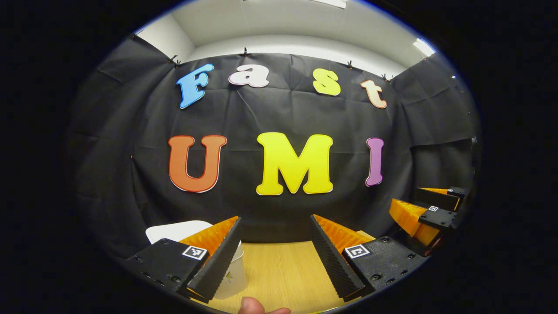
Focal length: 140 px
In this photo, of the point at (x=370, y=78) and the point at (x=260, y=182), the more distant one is the point at (x=370, y=78).
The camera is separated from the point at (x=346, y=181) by 59.1 centimetres.
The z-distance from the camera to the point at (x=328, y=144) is 61.1 centimetres.
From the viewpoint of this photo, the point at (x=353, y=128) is 63.1 centimetres away.
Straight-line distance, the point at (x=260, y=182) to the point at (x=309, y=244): 45.8 centimetres.
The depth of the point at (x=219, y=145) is 56.5 centimetres.
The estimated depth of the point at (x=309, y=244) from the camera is 60.0 centimetres.
